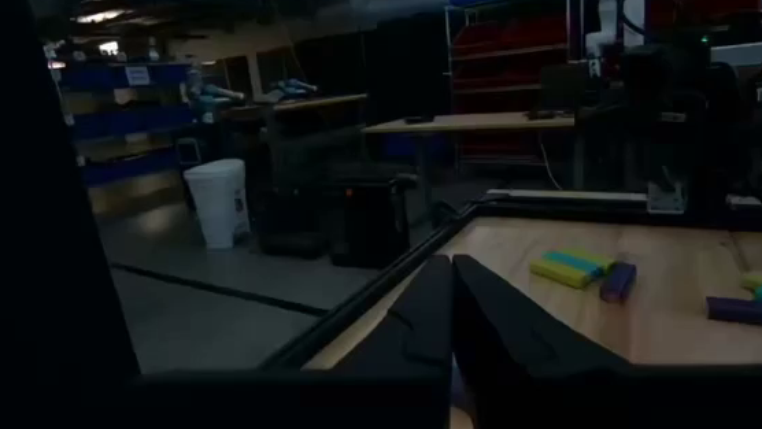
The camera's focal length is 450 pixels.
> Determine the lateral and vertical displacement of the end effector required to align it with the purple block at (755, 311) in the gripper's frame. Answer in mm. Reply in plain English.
Aligning the claw with the purple block at (755, 311) in the gripper's own frame takes 314 millimeters right and 188 millimeters down.
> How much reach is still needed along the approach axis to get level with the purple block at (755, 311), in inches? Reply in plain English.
The fingertips would come level with the purple block at (755, 311) after a forward move of 10.2 inches.
